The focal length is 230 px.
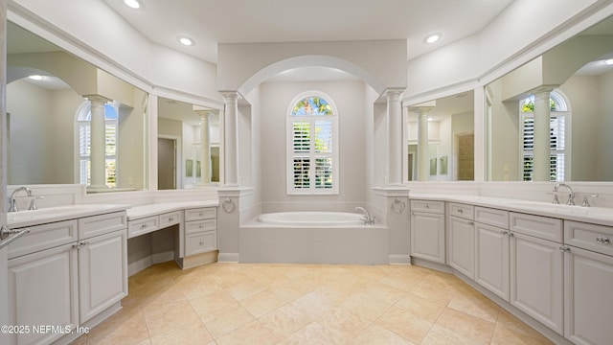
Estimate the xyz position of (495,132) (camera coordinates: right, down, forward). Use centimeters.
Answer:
(228, -48, 280)

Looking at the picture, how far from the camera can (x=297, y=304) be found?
6.74 ft

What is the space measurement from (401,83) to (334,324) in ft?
9.15

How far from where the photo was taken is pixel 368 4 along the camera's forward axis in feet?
7.89

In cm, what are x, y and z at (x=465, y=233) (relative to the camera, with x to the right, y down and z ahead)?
(164, 62, 239)

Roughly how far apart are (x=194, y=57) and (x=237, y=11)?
1314 mm

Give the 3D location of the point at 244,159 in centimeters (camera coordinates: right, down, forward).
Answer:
(-101, -21, 379)

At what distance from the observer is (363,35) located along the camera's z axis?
292 cm

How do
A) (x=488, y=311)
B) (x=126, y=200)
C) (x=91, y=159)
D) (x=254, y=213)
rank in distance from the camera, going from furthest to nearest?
(x=254, y=213) → (x=126, y=200) → (x=91, y=159) → (x=488, y=311)

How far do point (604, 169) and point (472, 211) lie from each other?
3.01ft

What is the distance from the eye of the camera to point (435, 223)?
275 centimetres

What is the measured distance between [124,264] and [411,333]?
2347 mm

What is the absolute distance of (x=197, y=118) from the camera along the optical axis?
351cm

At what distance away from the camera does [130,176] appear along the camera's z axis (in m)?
2.82

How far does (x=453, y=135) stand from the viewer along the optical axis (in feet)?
10.6

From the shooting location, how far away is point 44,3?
73.2 inches

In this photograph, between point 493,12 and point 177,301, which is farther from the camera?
point 493,12

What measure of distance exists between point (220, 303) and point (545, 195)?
3174 millimetres

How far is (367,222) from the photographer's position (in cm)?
317

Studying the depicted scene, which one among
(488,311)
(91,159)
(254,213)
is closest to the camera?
(488,311)

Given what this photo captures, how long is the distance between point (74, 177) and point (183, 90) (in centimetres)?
176

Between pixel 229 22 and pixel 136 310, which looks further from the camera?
pixel 229 22

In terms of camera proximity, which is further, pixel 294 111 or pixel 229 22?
pixel 294 111
